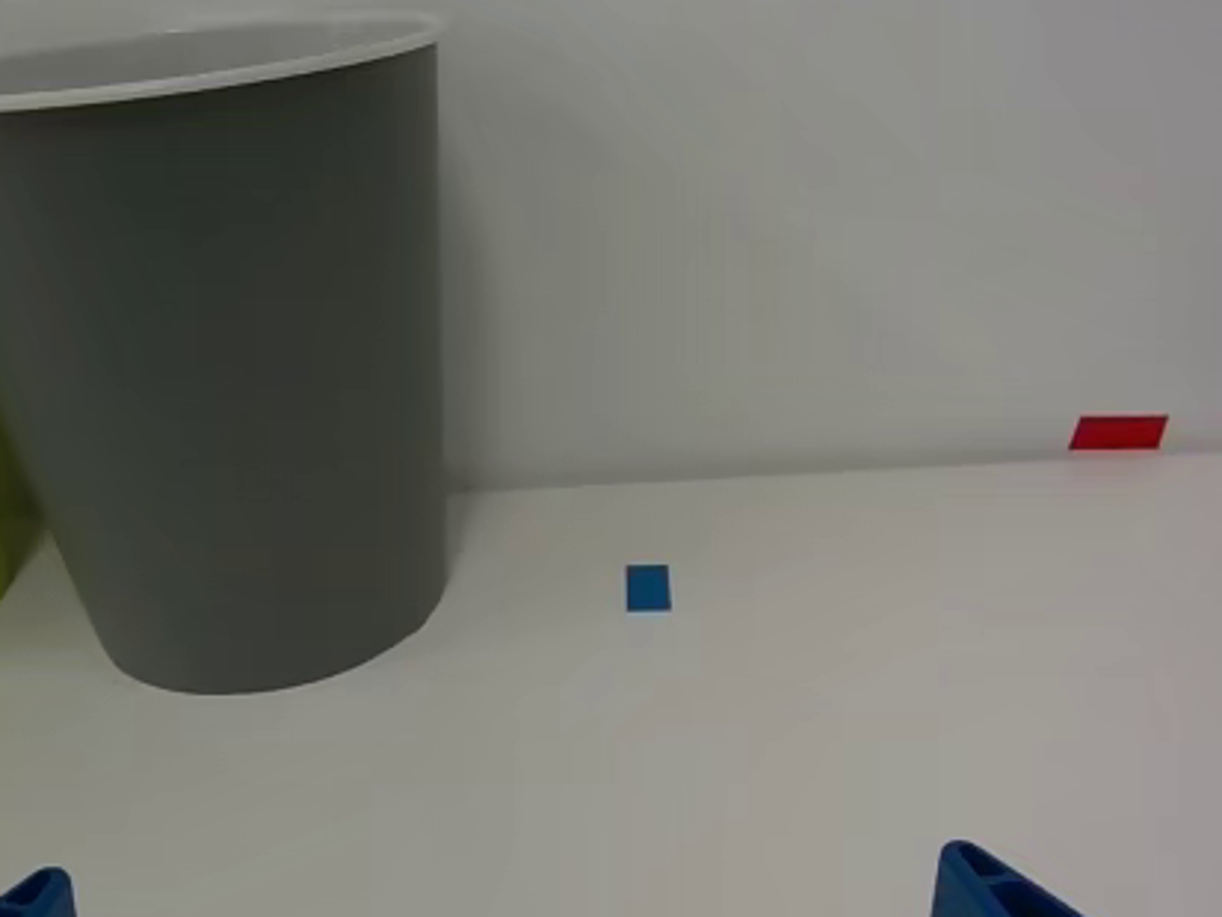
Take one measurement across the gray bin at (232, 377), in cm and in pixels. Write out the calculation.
Physical size ≈ 28.3 cm
Edges: (140, 37), (169, 690)
Size in the image = √((169 − 140)² + (690 − 37)²) = 654 px
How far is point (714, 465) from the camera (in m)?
0.602
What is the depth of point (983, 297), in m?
0.549
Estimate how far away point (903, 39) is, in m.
0.493
